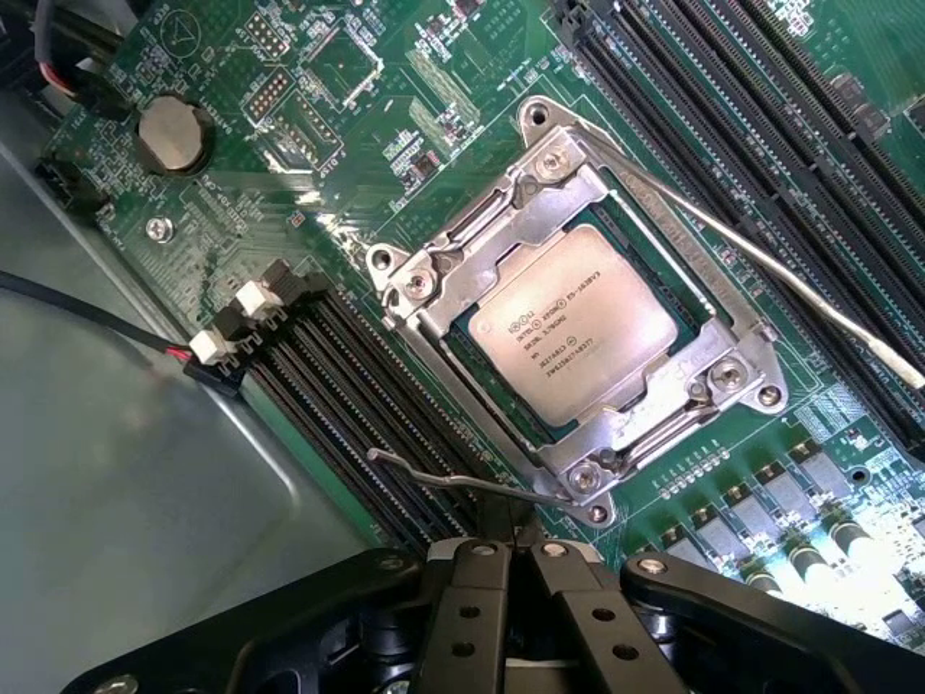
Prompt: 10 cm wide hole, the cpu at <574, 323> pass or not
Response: yep

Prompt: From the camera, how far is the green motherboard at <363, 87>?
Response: 15.2 cm

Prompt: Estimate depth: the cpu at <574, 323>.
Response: 14.5 cm

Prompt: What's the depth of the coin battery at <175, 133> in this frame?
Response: 15.8 cm

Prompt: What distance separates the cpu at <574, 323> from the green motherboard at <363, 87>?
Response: 8.4 cm

